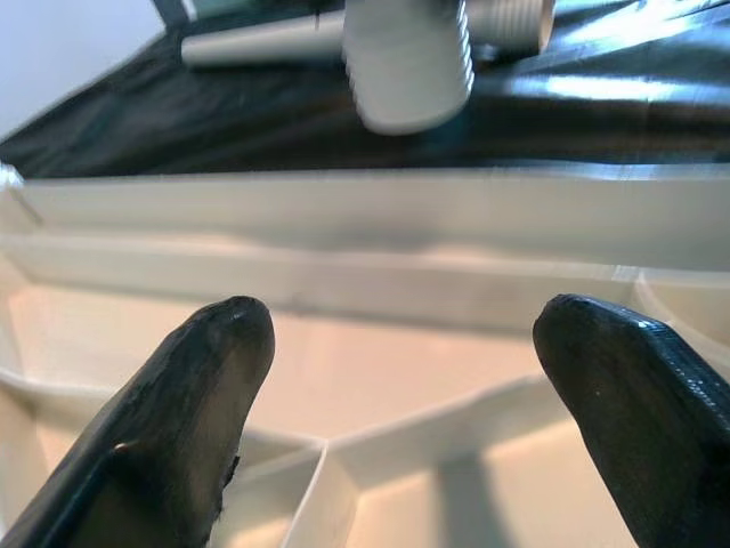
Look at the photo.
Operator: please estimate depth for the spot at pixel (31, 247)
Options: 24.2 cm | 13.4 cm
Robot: 24.2 cm
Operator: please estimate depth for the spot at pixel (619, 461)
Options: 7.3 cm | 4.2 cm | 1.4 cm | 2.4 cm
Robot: 7.3 cm
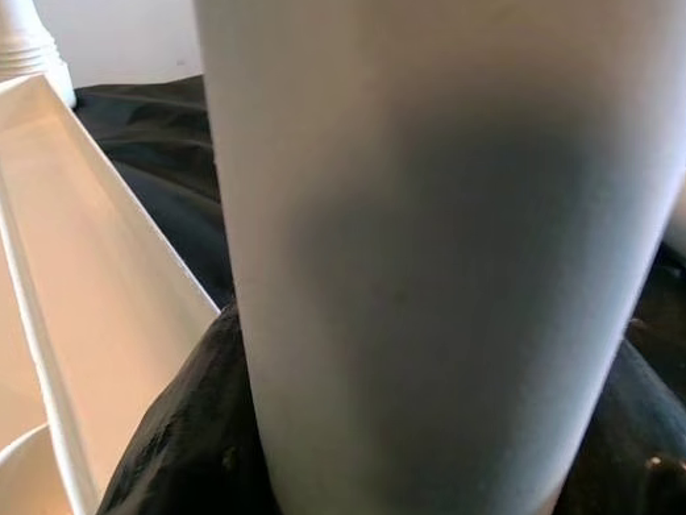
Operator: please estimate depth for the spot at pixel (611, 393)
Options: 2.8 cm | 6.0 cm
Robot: 6.0 cm
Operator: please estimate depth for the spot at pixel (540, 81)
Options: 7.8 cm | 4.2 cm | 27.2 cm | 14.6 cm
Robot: 4.2 cm
